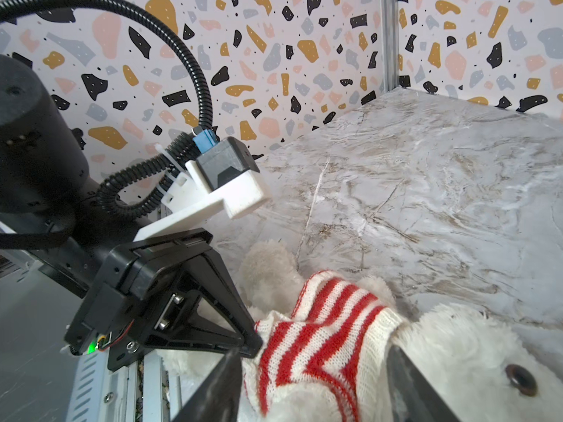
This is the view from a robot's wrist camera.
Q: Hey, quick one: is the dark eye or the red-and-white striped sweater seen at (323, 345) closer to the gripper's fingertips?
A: the red-and-white striped sweater
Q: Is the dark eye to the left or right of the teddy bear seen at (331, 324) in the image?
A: right
